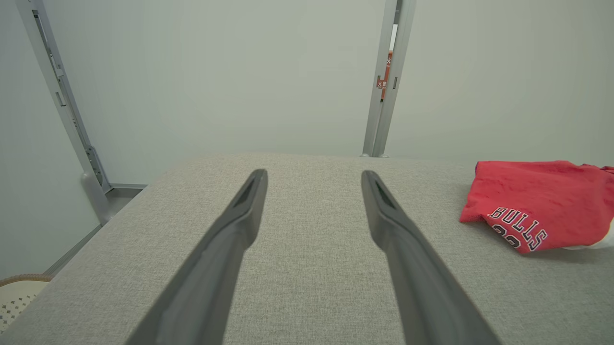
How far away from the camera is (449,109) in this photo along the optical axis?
0.746 meters

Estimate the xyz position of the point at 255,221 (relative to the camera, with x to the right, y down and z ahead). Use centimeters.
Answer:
(-1.9, 2.1, 8.7)

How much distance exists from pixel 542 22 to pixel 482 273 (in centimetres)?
80.8

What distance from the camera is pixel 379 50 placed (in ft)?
2.202

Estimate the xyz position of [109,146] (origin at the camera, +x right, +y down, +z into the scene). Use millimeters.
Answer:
(-707, -68, 812)

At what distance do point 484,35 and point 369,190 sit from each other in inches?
32.58

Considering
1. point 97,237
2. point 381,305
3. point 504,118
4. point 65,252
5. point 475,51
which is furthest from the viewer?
point 504,118

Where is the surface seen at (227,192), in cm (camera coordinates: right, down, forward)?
(-12.6, 4.4, 36.6)

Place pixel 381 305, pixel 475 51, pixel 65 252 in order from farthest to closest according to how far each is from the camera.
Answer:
pixel 475 51, pixel 65 252, pixel 381 305

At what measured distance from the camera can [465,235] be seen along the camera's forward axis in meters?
0.293

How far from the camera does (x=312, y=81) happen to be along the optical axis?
71.1cm

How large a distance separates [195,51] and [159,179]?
445 millimetres

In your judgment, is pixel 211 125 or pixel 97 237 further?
pixel 211 125

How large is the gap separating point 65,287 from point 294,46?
2.226 feet

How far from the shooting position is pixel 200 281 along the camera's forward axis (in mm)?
61

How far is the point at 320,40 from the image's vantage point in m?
0.660

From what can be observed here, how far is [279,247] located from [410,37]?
0.683m

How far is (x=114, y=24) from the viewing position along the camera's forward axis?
636mm

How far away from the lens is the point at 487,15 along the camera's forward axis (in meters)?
0.622

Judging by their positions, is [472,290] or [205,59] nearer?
[472,290]

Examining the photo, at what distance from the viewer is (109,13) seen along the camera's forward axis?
62.2 centimetres

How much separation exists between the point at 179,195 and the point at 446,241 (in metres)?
0.386
